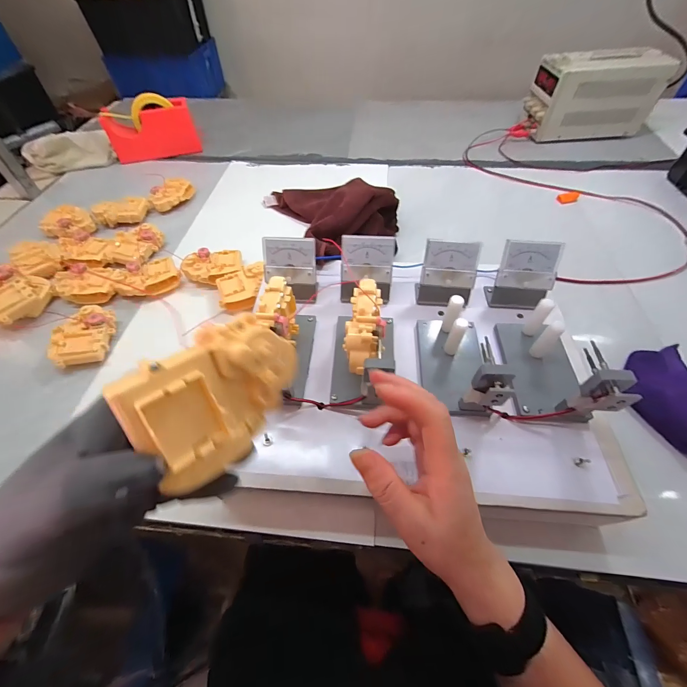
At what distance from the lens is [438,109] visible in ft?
3.357

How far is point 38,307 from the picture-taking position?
1.614 feet

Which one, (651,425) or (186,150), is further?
(186,150)

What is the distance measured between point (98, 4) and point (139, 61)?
0.220 m

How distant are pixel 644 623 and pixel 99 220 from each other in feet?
3.697

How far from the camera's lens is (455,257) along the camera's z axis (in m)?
0.389

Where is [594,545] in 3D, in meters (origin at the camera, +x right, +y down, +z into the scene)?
(0.257, 0.208, 0.328)

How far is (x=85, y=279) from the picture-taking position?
0.510 metres

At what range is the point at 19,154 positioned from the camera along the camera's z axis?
0.779 metres

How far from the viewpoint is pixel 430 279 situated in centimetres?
39.5

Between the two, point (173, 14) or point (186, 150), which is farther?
point (173, 14)

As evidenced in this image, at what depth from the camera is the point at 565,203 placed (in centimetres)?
67.6

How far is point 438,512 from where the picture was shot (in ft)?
0.682

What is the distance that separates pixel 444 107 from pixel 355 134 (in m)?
0.366

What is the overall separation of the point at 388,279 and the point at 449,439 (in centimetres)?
24.0

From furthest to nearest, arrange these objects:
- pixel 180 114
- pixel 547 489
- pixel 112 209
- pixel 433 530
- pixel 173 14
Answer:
pixel 173 14
pixel 180 114
pixel 112 209
pixel 547 489
pixel 433 530

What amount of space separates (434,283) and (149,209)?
60.6 centimetres

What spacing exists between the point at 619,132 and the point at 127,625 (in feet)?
4.840

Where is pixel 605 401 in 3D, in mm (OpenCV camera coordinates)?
(224, 50, 274)

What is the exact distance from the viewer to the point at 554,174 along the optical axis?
2.800 feet

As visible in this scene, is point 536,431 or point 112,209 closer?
point 536,431

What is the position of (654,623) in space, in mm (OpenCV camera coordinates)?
(451, 406, 463)

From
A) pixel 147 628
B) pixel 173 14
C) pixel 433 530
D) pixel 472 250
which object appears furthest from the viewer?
pixel 173 14
